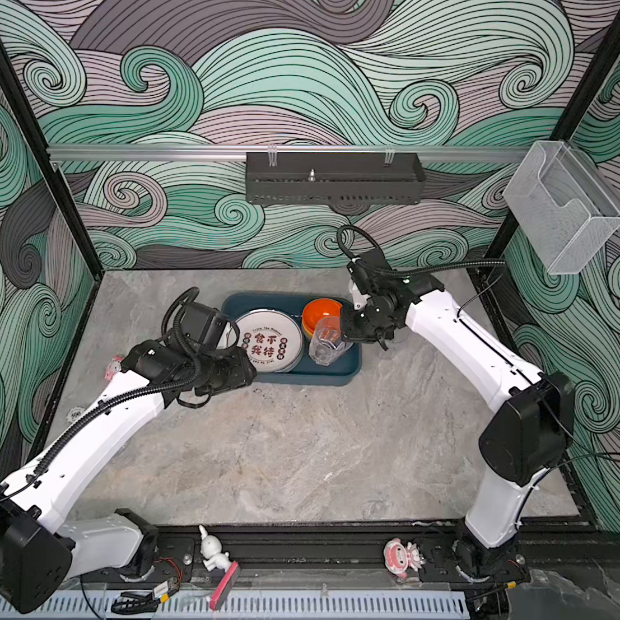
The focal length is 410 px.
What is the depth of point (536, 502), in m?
0.82
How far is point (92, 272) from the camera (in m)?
1.25
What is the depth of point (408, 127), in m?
0.95
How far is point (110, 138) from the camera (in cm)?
97.4
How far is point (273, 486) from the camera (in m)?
0.84
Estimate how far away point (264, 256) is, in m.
1.25
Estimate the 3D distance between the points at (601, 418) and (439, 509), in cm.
39.2
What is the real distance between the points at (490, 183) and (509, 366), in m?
0.75
